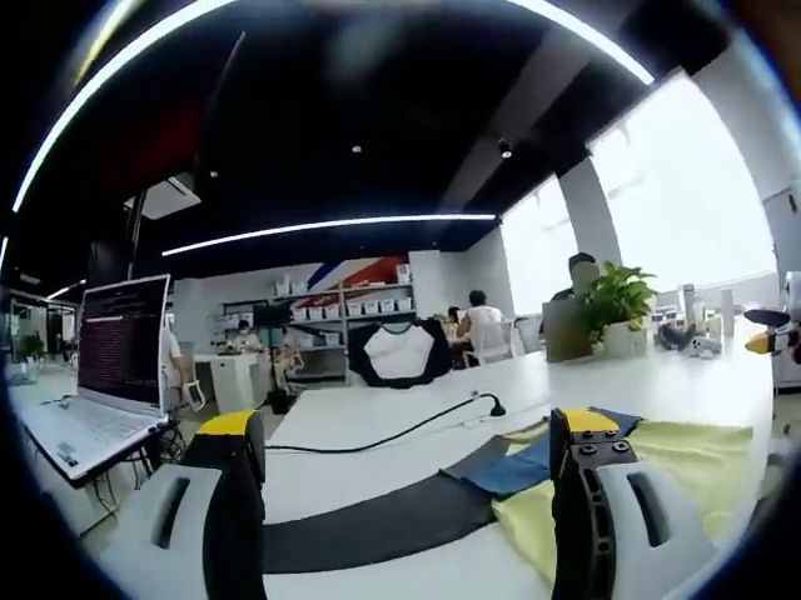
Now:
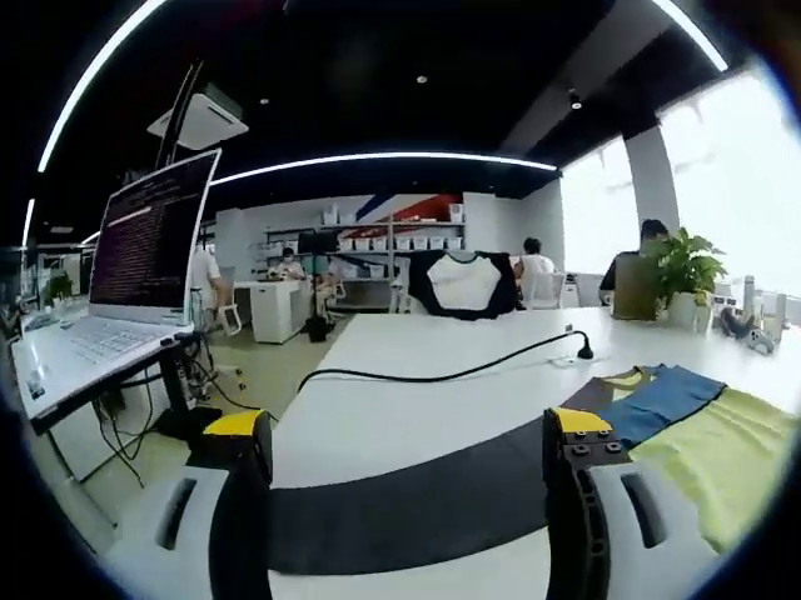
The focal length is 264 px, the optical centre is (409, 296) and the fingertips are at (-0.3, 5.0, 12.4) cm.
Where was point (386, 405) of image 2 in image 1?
[315, 471]
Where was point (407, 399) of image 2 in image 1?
[334, 466]
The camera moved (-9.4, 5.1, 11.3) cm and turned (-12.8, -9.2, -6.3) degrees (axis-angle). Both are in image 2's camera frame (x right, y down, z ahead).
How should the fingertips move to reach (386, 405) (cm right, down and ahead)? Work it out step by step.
In image 1: (315, 471)
Lens distortion: too large to triangulate
Depth ≈ 32.8 cm
Right of the camera ≈ -3.1 cm
Down from the camera ≈ 14.5 cm
Offset = (right, down, depth) - fingertips = (-3.1, 14.5, 32.8) - (-0.3, 5.0, 12.4) = (-2.8, 9.5, 20.4) cm
Between the fingers? no
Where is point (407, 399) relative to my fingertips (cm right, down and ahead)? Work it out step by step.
In image 1: (334, 466)
Lens distortion: too large to triangulate
Depth ≈ 34.6 cm
Right of the camera ≈ -0.3 cm
Down from the camera ≈ 14.2 cm
Offset = (right, down, depth) - fingertips = (-0.3, 14.2, 34.6) - (-0.3, 5.0, 12.4) = (0.0, 9.2, 22.2) cm
Between the fingers? no
